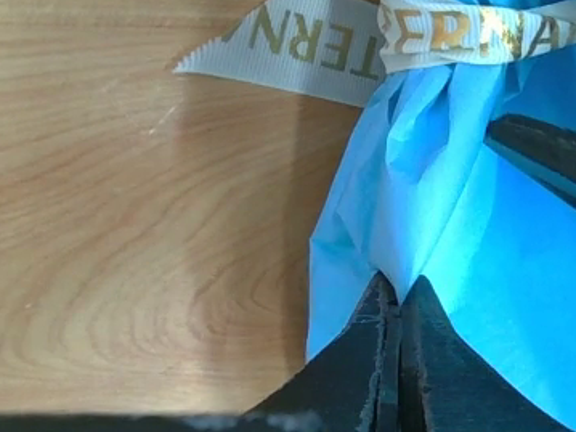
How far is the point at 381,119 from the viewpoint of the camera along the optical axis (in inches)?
5.21

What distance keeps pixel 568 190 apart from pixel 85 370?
10.9cm

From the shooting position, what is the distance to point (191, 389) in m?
0.17

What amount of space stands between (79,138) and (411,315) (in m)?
0.07

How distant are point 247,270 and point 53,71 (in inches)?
2.48

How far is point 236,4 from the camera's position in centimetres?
15.0

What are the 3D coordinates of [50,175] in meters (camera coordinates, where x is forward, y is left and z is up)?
(0.144, 0.045, 0.008)

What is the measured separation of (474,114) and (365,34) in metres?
0.06

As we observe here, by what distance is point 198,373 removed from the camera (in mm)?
174

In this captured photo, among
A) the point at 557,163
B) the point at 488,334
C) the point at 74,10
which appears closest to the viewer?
the point at 557,163

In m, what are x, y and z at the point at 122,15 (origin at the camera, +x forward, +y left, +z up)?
(0.141, 0.031, 0.039)

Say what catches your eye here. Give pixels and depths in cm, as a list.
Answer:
- cream ribbon [435, 34]: 12.0 cm

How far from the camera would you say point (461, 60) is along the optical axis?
0.12 m

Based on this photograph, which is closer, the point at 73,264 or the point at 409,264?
the point at 409,264

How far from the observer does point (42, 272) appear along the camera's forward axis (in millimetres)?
148

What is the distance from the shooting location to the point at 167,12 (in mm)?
144

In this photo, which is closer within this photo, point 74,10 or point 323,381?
point 323,381

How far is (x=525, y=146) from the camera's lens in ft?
0.39
